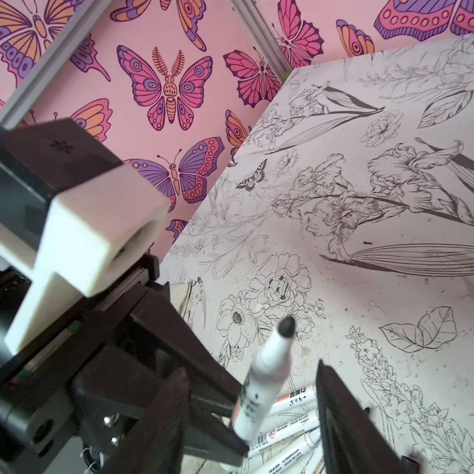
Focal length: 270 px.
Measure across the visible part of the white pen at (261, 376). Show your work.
Physical size ≈ 1.3 cm
Edges: (249, 369), (282, 387)
Apparent size = √((282 − 249)² + (387 − 369)²) = 38 px
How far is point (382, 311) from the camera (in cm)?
28.4
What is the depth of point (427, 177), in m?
0.322
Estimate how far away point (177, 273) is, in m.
0.593
